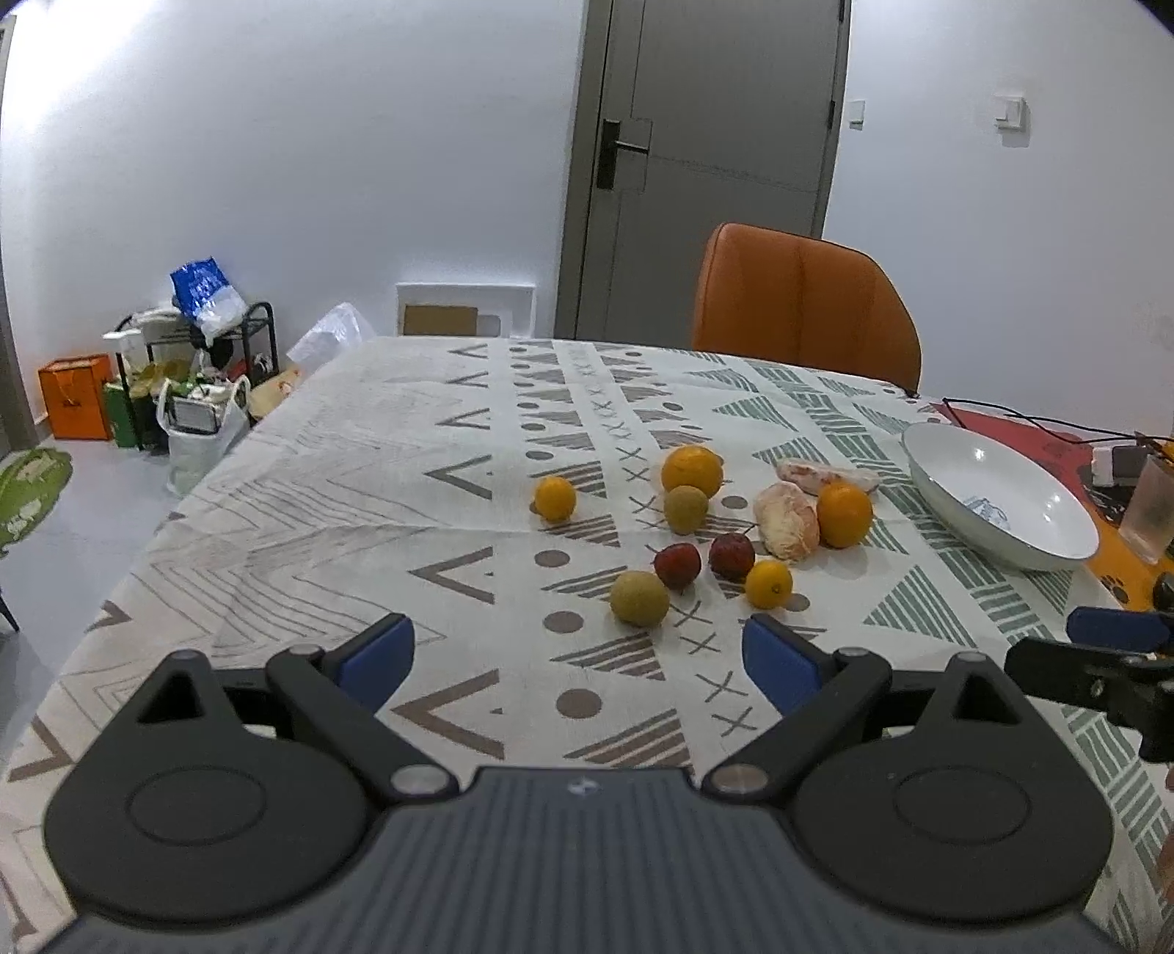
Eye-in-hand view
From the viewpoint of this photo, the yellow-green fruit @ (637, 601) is 25 centimetres away.
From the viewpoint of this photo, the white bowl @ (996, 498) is 40 centimetres away.
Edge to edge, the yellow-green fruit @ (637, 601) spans 3 centimetres.
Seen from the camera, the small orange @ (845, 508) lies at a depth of 31 centimetres.
